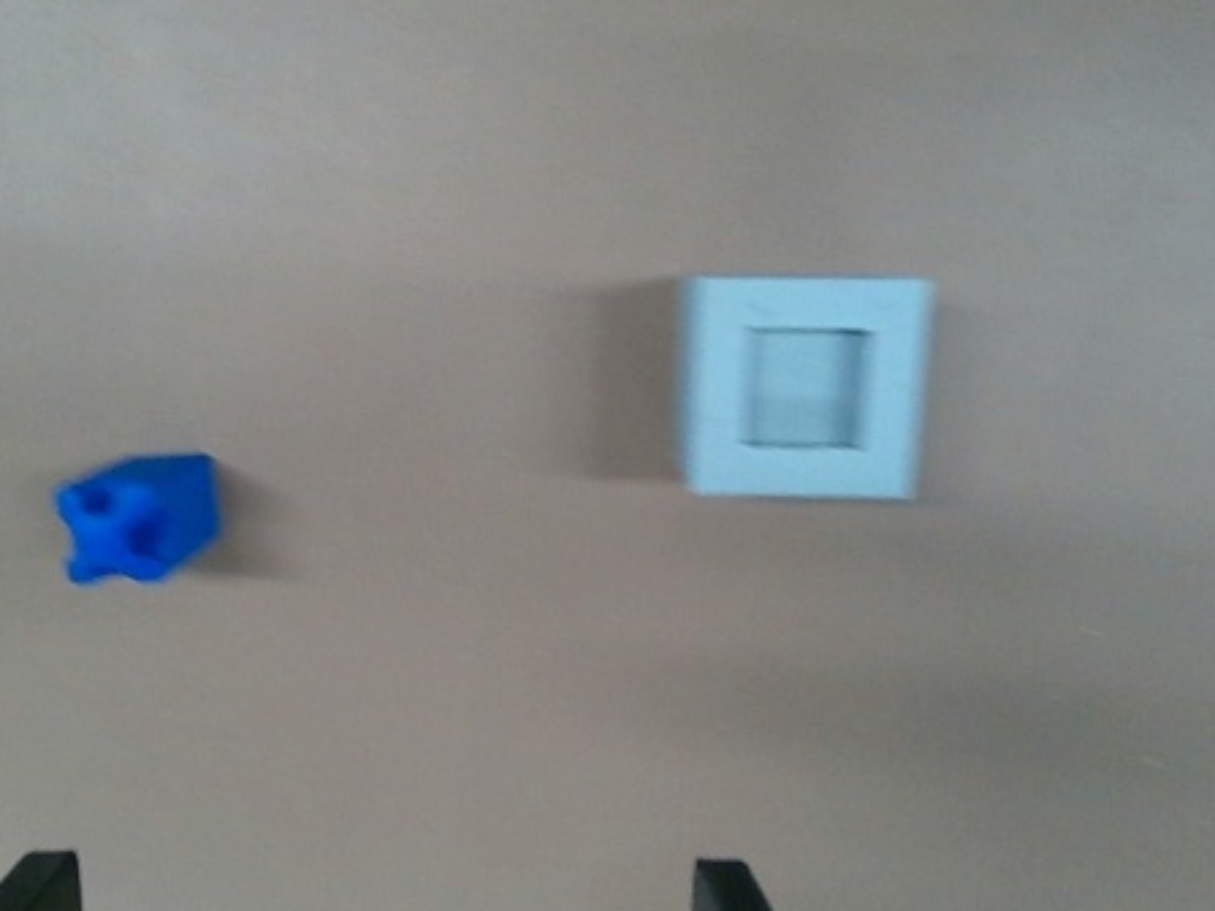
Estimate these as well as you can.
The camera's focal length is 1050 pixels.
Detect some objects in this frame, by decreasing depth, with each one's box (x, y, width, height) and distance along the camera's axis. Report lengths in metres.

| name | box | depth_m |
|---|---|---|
| blue plastic block | [57, 453, 163, 133] | 0.468 |
| blue plastic block | [678, 277, 255, 222] | 0.439 |

